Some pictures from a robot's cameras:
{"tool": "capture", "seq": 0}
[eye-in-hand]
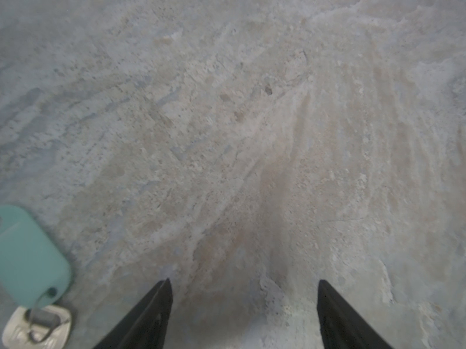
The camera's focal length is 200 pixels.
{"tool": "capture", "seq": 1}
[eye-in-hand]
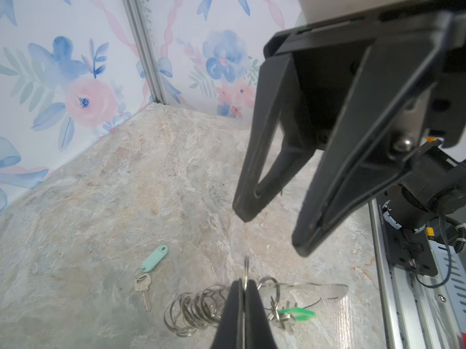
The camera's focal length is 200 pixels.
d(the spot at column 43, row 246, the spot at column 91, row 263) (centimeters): 10
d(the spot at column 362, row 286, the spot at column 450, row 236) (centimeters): 21
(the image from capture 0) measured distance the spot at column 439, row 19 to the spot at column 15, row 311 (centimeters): 33
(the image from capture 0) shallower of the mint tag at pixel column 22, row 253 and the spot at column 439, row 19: mint tag at pixel column 22, row 253
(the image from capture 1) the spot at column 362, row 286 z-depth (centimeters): 29
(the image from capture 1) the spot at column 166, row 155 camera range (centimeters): 51
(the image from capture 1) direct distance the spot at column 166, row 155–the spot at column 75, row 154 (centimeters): 24
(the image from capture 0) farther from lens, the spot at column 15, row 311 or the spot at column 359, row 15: spot at column 359, row 15
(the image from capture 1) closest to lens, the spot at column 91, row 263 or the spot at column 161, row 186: spot at column 91, row 263
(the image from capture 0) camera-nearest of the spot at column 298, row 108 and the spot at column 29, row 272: spot at column 29, row 272
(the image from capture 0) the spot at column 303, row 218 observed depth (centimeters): 12
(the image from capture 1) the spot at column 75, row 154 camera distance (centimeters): 53
